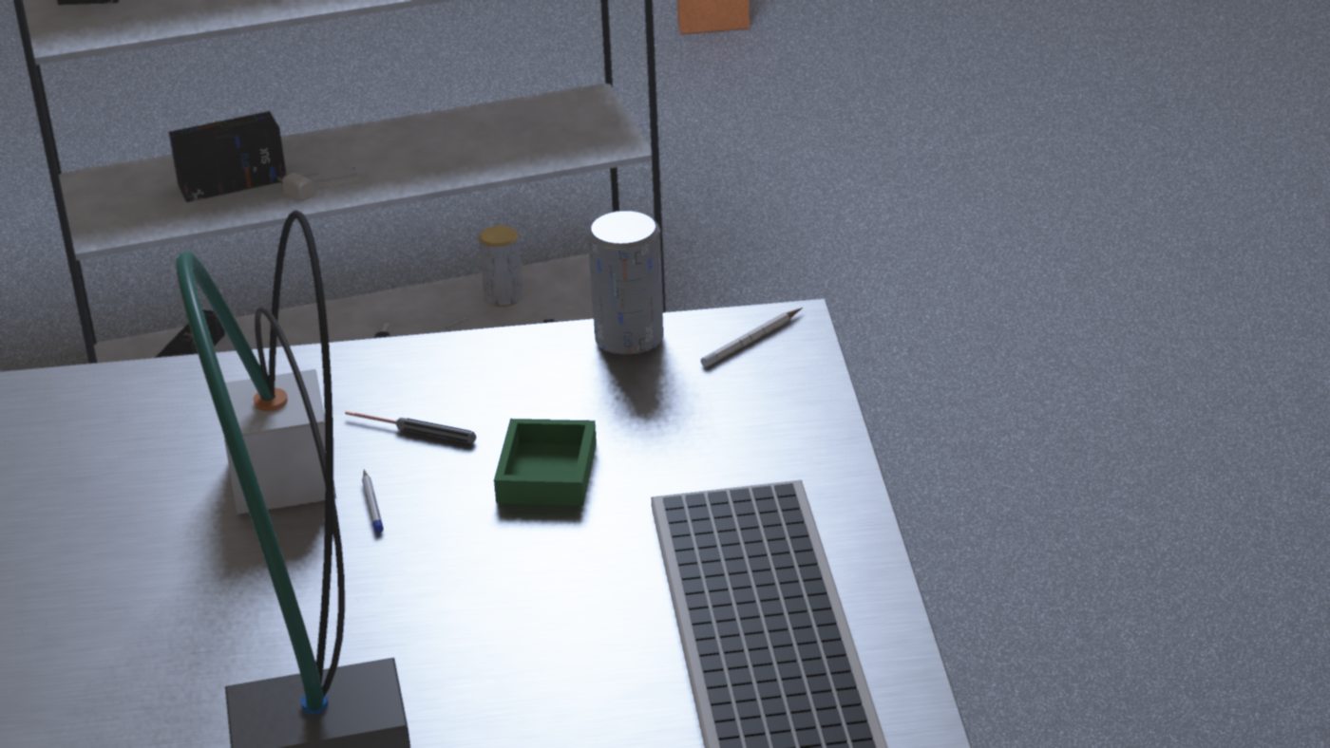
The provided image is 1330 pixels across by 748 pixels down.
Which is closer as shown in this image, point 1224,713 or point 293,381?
point 293,381

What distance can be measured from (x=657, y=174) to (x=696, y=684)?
1.921m

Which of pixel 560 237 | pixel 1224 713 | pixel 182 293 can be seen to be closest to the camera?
pixel 182 293

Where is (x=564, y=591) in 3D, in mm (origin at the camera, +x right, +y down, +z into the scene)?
(-81, 176, 1840)

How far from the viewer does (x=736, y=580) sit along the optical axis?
1817 mm

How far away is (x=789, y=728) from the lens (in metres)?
1.669

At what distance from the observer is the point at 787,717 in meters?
1.680

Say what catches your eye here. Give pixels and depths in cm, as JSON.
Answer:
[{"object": "pen", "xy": [372, 503], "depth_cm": 193.6}, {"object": "keyboard", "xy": [762, 621], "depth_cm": 177.8}]

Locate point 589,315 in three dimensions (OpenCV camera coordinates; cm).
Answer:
(-12.5, -9.6, 375.6)

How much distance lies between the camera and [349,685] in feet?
5.317

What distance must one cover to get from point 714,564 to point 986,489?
1.557 m

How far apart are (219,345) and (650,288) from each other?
1.775 m

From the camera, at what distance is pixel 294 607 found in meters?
1.545

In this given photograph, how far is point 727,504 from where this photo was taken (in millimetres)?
1902

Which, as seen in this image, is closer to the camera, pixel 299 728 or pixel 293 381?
pixel 299 728

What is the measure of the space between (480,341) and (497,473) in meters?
0.254

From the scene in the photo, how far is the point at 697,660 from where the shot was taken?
1742mm

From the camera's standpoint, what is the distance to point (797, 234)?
3.976 meters
